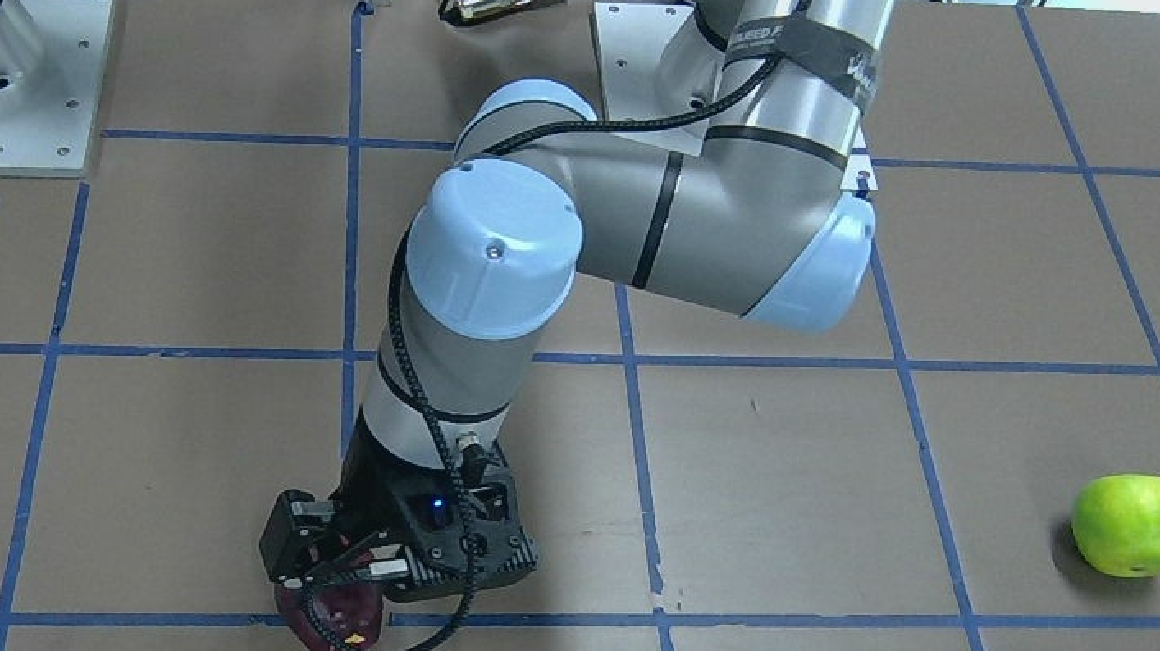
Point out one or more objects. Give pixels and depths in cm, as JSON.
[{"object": "dark red apple", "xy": [353, 612], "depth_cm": 78.5}, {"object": "green apple", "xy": [1131, 527], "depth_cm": 84.6}]
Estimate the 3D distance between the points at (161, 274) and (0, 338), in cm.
14.5
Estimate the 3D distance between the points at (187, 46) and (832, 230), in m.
0.788
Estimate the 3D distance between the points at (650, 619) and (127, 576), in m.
0.396
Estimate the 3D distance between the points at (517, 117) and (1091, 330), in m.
0.699
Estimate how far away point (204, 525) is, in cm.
88.9
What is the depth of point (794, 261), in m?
0.576
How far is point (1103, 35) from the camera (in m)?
1.220
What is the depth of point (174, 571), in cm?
86.7
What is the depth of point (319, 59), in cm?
114.7
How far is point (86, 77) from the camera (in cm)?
110.0
